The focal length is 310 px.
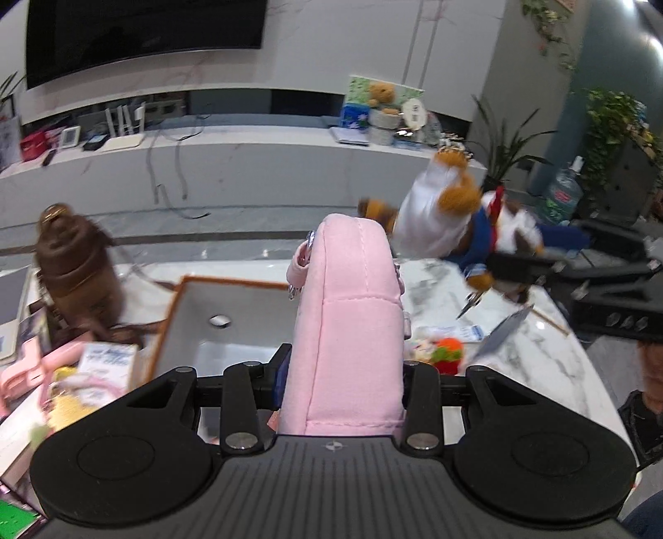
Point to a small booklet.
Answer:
[108,361]

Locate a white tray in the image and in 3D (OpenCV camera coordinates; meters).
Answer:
(232, 332), at (-0.117, 0.065, 0.345)

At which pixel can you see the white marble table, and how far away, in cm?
(535,357), 42.2 cm

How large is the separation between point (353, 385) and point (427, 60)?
1647 mm

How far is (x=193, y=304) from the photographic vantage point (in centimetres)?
30.5

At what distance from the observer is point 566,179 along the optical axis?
1644mm

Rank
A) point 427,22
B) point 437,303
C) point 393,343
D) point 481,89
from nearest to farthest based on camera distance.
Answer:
1. point 393,343
2. point 437,303
3. point 427,22
4. point 481,89

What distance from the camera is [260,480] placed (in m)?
0.048

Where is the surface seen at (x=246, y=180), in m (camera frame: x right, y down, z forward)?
(-0.368, -0.407, 1.237)

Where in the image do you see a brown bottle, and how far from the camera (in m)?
[77, 265], 0.264 m

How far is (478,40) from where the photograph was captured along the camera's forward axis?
112.9 centimetres

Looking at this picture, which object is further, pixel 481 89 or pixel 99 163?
pixel 481 89

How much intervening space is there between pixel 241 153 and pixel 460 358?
1.125m

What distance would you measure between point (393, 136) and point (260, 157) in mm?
638

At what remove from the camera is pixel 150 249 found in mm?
1039

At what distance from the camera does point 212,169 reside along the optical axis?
3.798 ft

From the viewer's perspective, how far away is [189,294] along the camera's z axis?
293mm

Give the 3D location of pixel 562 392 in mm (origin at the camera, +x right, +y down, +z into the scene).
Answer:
(373, 188, 373)

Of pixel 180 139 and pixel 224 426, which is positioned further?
pixel 180 139

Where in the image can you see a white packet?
(456, 332)

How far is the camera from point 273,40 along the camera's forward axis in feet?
3.401

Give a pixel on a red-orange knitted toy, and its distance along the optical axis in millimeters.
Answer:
(448, 355), 360 millimeters

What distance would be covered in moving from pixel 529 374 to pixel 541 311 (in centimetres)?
17.7
